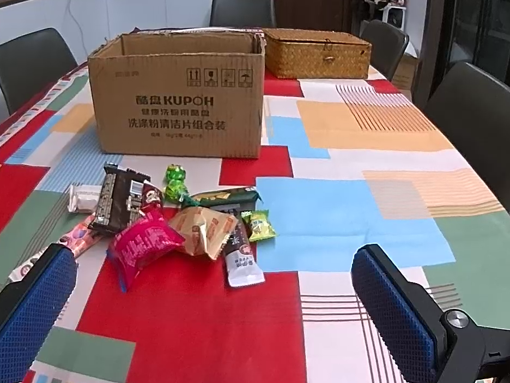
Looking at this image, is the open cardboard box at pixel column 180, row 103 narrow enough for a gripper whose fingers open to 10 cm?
Nope.

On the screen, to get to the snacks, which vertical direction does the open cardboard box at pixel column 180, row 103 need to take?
Down.

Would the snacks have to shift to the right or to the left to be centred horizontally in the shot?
Right.

